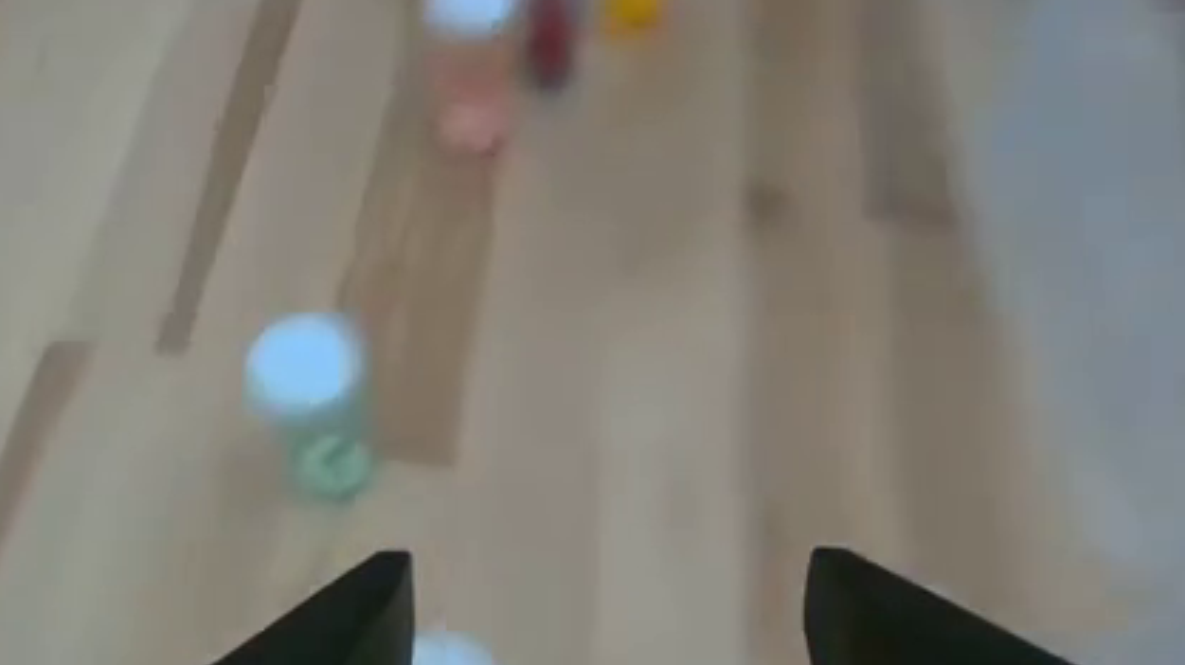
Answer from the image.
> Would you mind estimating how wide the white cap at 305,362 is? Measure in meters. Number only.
0.028
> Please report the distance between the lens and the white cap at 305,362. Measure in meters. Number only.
0.220
